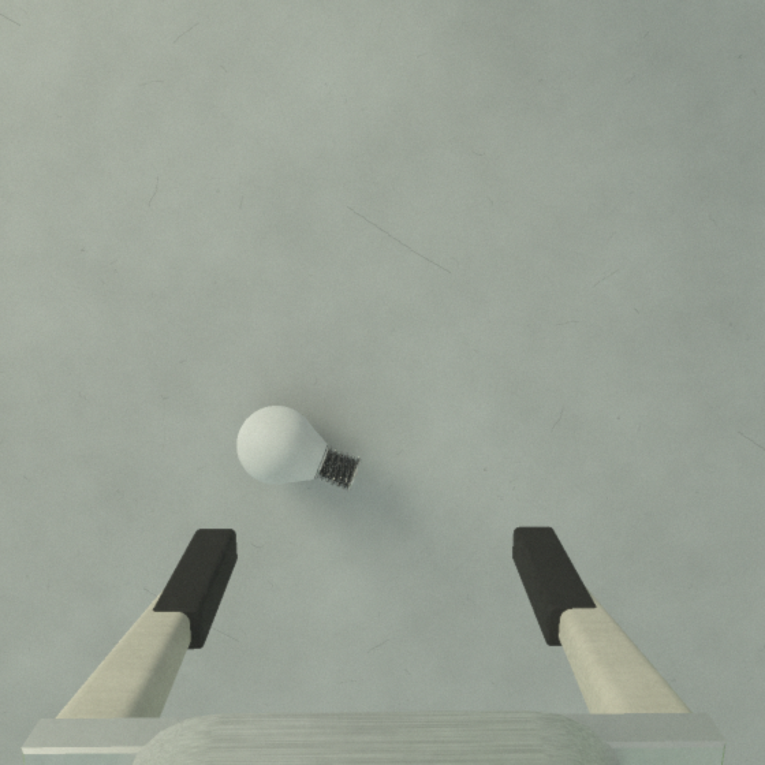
How far does the hand need to go straight ahead to be even with the bulb? A rough figure will do. Approx. 0.13 metres.
In image space from the wrist cam, does the gripper go up or down toward the spot at pixel (x=64, y=577)? Down.
My fingers vs the bulb: how far apart, left to right? A rough figure will do. 0.04 metres to the left.
What move in the plane normal to the approach direction makes the tool tip face the spot at pixel (x=652, y=145) head-on? A rough figure will do. 0.12 metres to the right, 0.10 metres up.
How much do the fingers need to go left or right to get in line with the spot at pixel (x=64, y=577)? A rough figure will do. 0.15 metres to the left.
Check whether the end effector's approach axis comes within 0.04 metres of the spot at pixel (x=504, y=290). No.
Estimate how much forward motion is left before the fingertips draw even with the spot at pixel (x=64, y=577). A rough figure will do. Approx. 0.16 metres.
